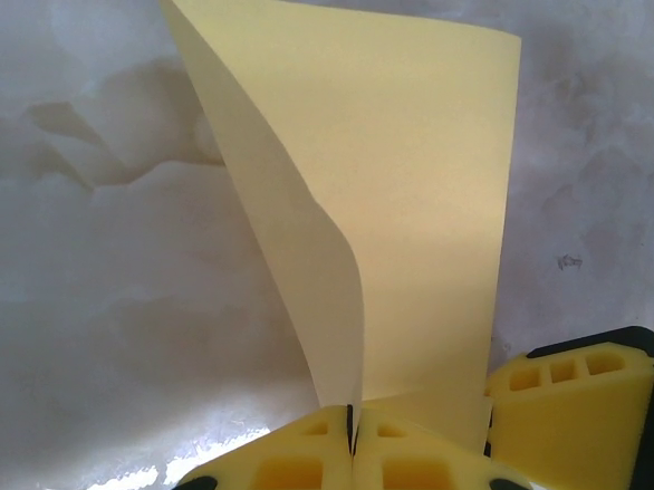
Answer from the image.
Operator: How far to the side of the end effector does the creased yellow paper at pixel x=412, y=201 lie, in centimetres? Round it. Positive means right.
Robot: +2
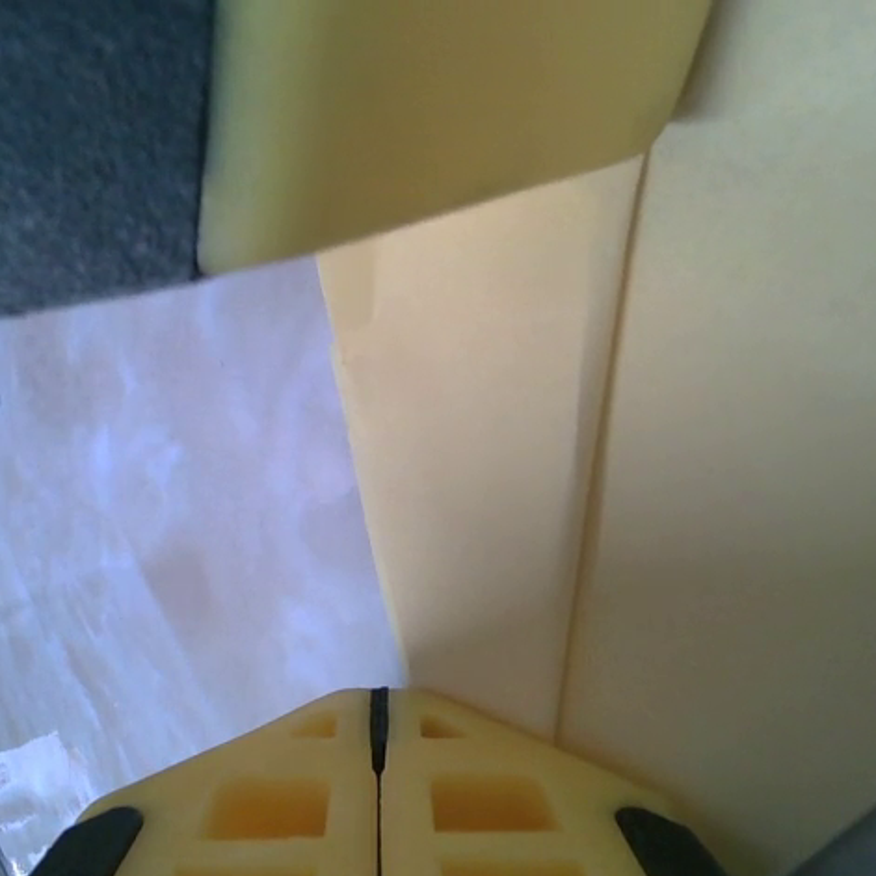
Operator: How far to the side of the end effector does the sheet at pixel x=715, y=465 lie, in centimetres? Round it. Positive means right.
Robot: +3
